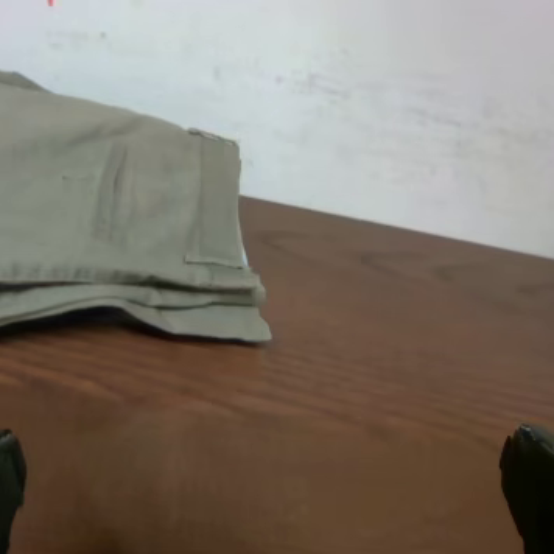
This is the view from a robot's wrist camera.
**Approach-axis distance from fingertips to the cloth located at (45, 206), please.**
268 mm from the fingertips.

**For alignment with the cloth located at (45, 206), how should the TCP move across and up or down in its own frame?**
Move the gripper 154 mm left and 40 mm down.

